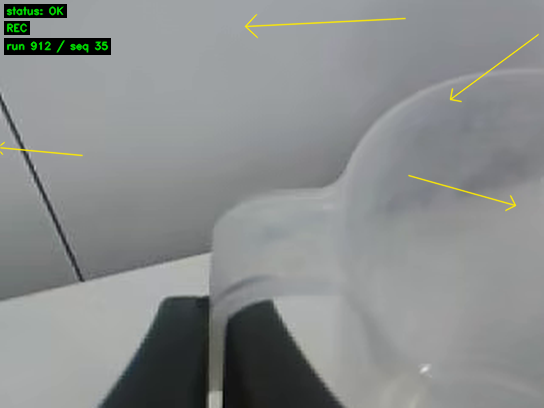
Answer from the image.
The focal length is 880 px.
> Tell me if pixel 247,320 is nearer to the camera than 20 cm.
Yes
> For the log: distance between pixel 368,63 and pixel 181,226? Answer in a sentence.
The straight-line distance between pixel 368,63 and pixel 181,226 is 17.1 cm.
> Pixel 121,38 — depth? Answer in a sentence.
The distance between the lens and pixel 121,38 is 51.2 cm.
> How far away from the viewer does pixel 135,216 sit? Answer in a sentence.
The distance from the camera to pixel 135,216 is 59.8 cm.
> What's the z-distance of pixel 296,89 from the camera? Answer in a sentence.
The camera is separated from pixel 296,89 by 55.5 cm.
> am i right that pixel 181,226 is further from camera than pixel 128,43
Yes
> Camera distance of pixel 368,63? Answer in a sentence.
Pixel 368,63 lies at roughly 55.3 cm from the camera.
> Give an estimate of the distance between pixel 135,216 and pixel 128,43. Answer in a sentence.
The 3D distance between pixel 135,216 and pixel 128,43 comes to 13.4 cm.
